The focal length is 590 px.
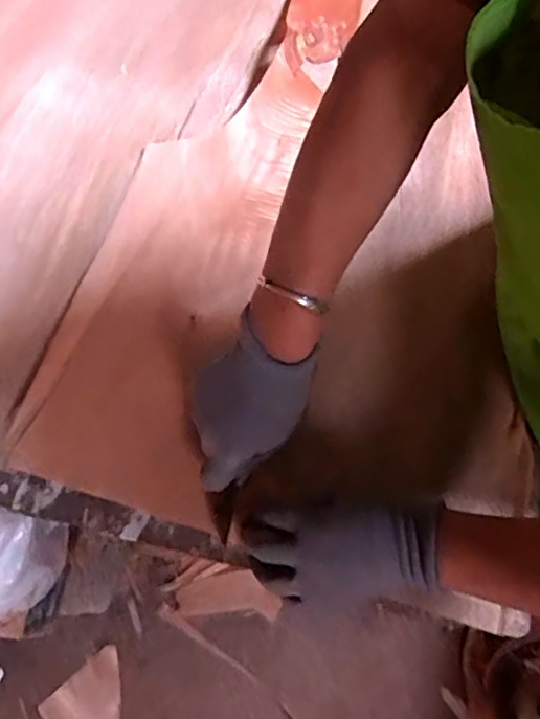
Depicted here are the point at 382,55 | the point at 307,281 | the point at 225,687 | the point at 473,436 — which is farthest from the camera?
the point at 225,687

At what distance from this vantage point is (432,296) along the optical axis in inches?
21.81

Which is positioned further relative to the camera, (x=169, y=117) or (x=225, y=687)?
(x=225, y=687)

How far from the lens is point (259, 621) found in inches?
46.97

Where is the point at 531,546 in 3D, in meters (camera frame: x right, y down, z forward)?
(0.171, 0.122, 0.395)

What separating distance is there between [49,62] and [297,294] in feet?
1.628

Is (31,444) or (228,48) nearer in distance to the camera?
(31,444)

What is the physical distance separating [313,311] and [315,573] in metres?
0.187

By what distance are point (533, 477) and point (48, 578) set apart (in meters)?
0.451

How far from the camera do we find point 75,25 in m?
0.714

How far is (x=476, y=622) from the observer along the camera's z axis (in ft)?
1.566

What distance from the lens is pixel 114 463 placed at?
0.543 m

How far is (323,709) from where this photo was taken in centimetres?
114.7

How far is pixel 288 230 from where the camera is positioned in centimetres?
42.1

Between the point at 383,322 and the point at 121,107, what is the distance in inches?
15.16

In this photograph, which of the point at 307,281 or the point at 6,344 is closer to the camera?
the point at 307,281

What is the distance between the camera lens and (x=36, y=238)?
0.609 meters

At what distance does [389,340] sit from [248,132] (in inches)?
11.00

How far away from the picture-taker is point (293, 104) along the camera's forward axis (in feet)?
2.086

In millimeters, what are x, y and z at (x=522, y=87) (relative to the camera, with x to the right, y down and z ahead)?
(129, -139, 294)

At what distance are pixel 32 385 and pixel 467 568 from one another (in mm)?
395

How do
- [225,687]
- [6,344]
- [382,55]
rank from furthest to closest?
[225,687]
[6,344]
[382,55]

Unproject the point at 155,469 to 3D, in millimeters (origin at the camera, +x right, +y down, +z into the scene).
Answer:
(-103, 98, 545)
